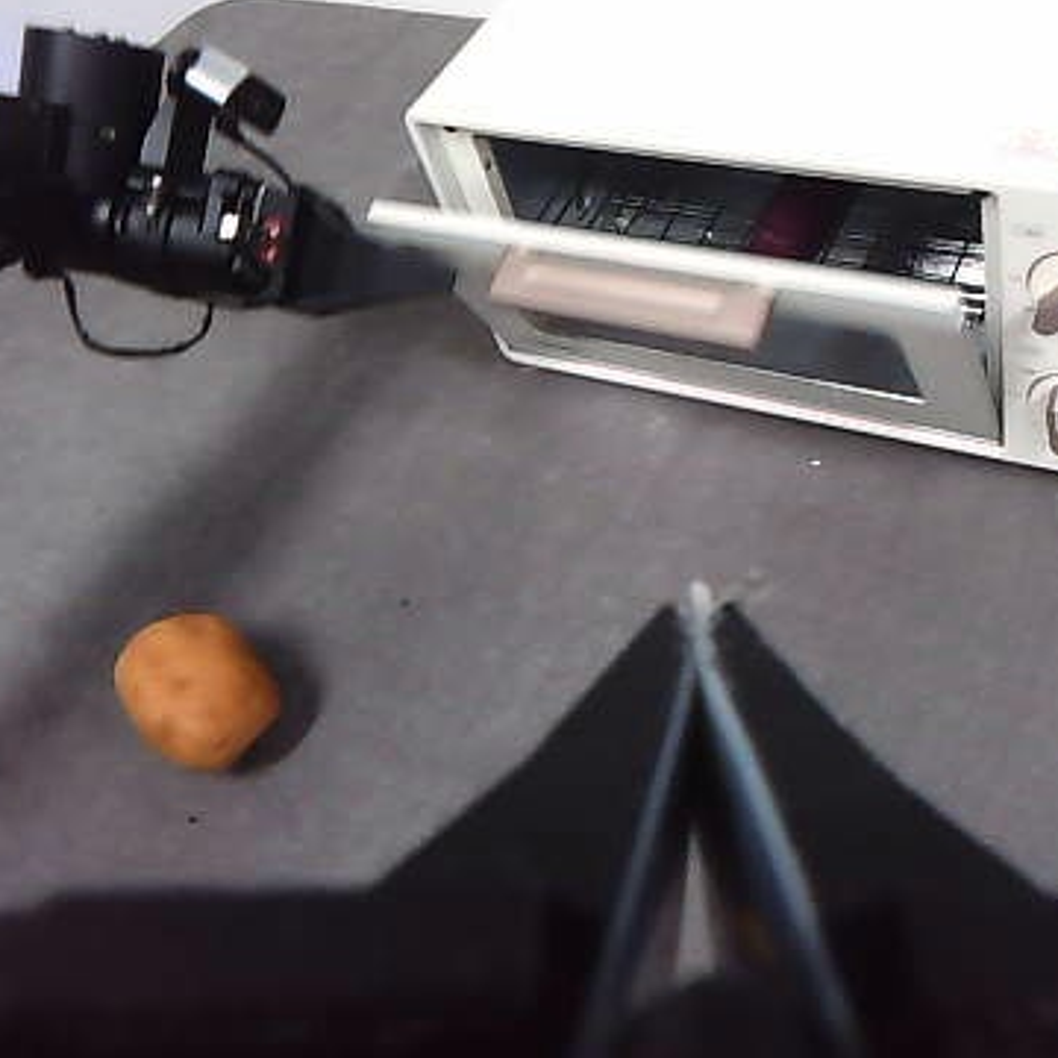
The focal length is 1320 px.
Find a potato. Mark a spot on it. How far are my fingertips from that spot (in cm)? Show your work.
Where the fingertips would meet: pixel (702, 636), depth ≈ 13.4 cm
Potato: pixel (198, 692), depth ≈ 62.0 cm
Forward = object depth - fingertip depth = 62.0 - 13.4 = 48.6 cm
Right of the fingertips ≈ -23.5 cm
Down from the fingertips ≈ 11.9 cm
Straight-line distance = √(forward² + right² + down²) = √(48.6² + (-23.5)² + 11.9²) = 55.3 cm
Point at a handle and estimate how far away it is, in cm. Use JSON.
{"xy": [721, 312], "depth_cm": 59.5}
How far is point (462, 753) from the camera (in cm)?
63.5
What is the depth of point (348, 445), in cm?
78.8
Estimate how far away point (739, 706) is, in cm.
10.5
